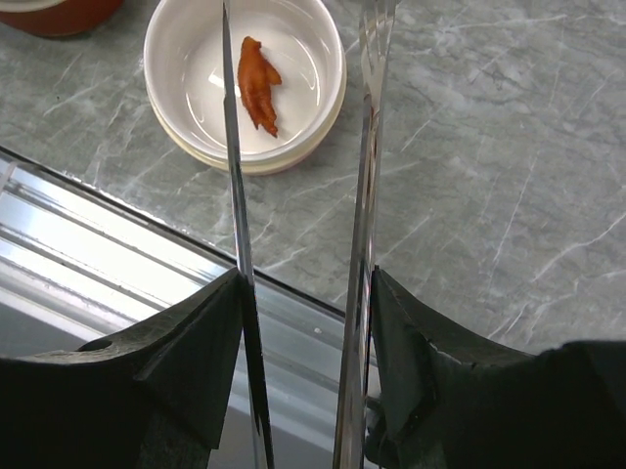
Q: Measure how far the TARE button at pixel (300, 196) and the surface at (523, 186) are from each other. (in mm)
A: I don't see the TARE button anywhere in the frame.
